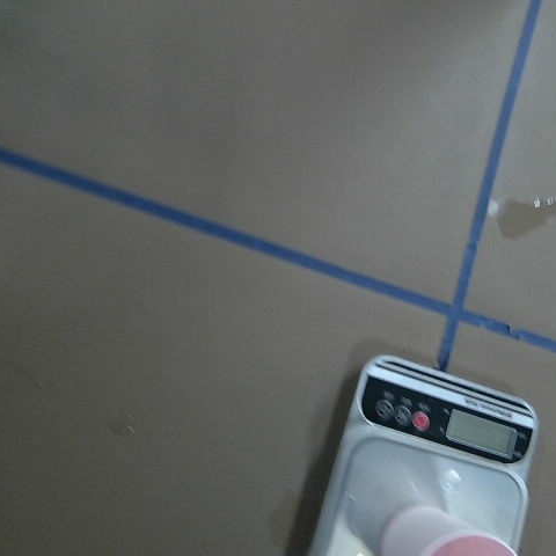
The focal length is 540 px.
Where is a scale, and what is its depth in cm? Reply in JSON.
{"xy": [436, 440], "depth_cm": 40.6}
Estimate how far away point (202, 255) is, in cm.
42.0
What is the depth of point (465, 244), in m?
0.46
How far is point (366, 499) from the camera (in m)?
0.39
